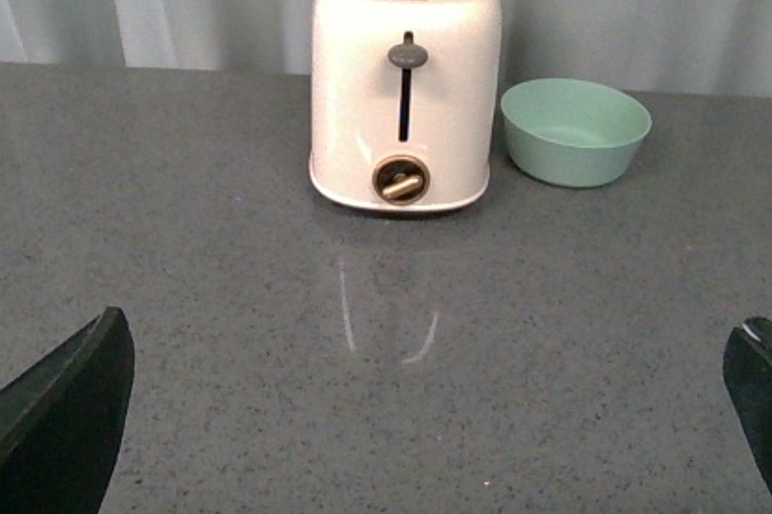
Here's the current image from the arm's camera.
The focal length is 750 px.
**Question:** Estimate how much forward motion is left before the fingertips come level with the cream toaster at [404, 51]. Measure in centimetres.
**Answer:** About 36 centimetres along the axis.

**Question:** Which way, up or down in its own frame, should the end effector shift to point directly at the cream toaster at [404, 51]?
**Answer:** It's down in the gripper's frame.

